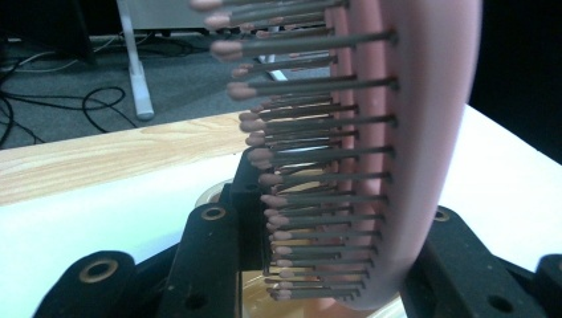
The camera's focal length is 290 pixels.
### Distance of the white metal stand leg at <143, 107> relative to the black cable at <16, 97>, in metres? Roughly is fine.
About 0.56 metres apart.

